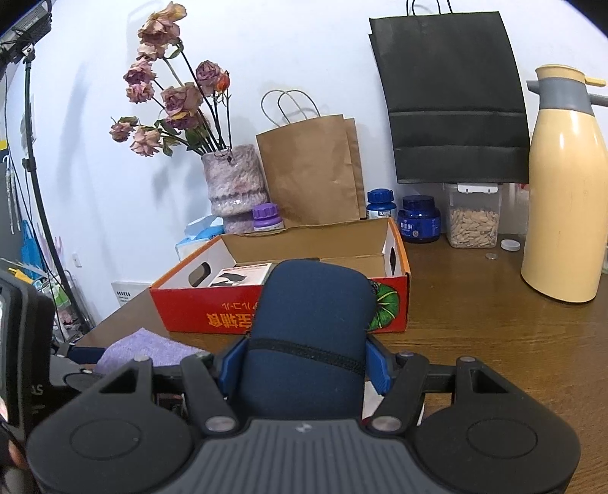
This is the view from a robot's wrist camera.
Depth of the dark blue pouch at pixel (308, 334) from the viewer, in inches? About 4.7 in.
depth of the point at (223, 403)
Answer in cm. About 6.4 cm.
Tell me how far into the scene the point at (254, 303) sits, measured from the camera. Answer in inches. About 12.1 in.
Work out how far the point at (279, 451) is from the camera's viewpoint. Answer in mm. About 47 mm.
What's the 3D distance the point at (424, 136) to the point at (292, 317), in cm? About 42.0 cm.
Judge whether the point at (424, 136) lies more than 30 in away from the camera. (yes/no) No.
